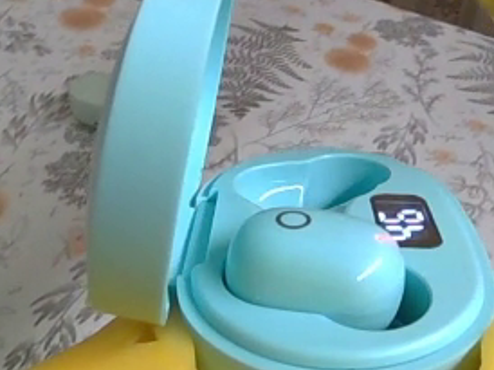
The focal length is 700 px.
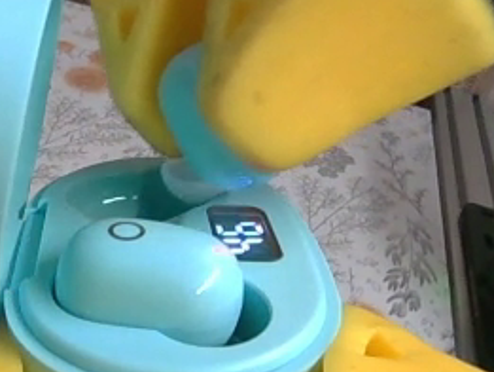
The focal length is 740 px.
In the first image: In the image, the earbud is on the right.
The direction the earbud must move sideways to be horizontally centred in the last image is right.
